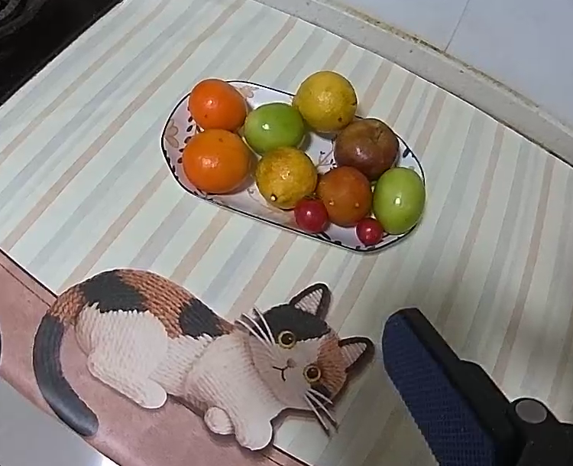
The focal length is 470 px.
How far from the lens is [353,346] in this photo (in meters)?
0.423

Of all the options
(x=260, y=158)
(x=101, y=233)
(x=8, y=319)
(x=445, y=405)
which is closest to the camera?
(x=445, y=405)

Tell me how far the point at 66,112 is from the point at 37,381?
30.1cm

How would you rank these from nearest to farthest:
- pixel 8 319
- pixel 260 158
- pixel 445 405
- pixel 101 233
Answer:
pixel 445 405 → pixel 8 319 → pixel 101 233 → pixel 260 158

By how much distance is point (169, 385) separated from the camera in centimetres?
38.1

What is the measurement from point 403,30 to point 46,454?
1157 millimetres

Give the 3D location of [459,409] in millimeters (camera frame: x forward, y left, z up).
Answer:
(85, -35, -35)

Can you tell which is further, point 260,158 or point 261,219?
point 260,158

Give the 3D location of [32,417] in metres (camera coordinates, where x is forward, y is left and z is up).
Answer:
(0.988, 0.601, -0.484)

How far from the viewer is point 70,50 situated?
1.710 ft

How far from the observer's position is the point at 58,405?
0.355 m

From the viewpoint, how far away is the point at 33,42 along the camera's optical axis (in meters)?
0.515

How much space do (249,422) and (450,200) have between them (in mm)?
314

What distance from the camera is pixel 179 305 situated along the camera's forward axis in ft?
1.355

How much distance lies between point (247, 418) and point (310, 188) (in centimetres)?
21.0

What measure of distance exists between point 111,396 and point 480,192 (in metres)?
0.444

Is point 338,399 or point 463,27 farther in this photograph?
point 463,27

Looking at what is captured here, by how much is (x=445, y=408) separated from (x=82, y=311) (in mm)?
374

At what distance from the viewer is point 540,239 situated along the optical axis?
0.507 m

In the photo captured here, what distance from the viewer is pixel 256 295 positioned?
1.409 ft

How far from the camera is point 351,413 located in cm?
39.6

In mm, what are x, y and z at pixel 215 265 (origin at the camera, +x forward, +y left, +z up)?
(435, 66, -31)

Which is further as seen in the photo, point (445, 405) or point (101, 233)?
point (101, 233)
